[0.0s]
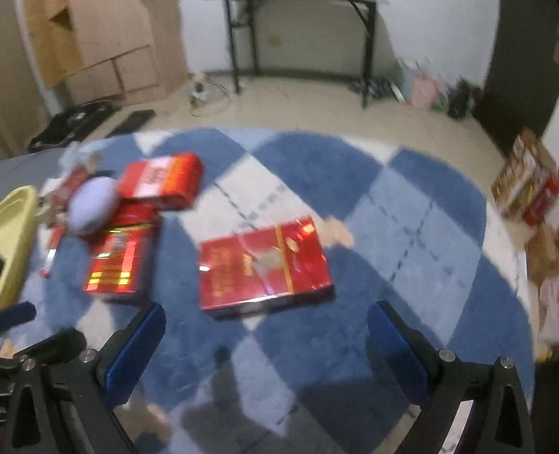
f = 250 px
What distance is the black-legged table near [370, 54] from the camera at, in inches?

47.2 inches

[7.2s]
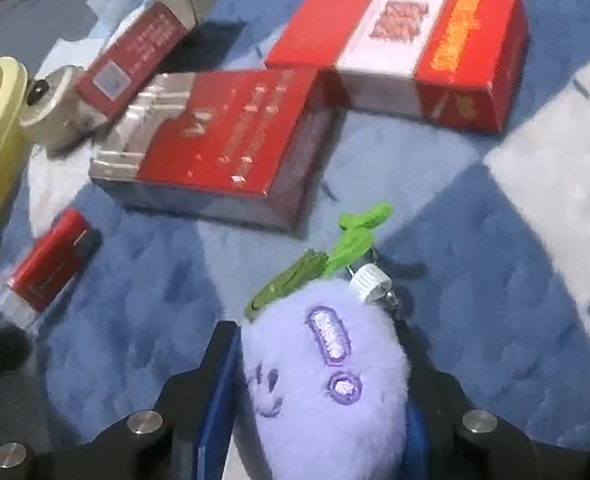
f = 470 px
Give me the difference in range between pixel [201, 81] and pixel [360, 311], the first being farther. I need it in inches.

2.8 inches

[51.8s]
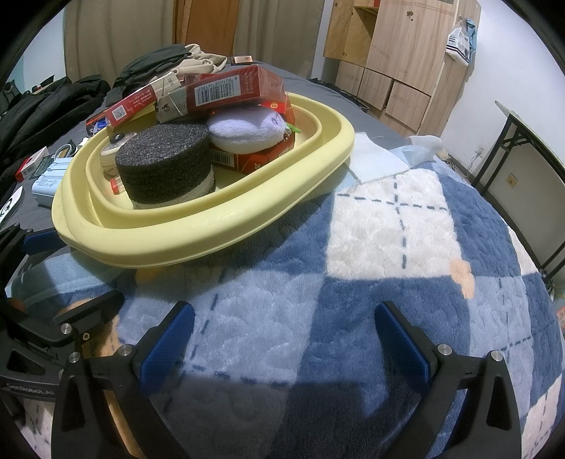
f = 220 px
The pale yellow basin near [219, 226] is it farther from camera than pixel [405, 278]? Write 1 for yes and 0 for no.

0

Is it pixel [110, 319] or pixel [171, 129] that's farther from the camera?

Pixel [171, 129]

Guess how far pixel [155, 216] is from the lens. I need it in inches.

4.3 inches

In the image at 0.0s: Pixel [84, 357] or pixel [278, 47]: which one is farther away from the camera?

Pixel [278, 47]

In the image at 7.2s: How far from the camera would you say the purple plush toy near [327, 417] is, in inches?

3.3 inches

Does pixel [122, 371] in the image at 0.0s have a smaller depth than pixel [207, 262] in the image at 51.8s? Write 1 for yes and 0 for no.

1

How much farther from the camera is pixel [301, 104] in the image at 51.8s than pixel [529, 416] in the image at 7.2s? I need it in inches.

5.5 inches

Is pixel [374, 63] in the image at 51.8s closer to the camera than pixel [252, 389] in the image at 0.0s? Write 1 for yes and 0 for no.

0

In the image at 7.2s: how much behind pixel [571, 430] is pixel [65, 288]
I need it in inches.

3.3 inches

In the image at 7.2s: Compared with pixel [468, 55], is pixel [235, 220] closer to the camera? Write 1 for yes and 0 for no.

0

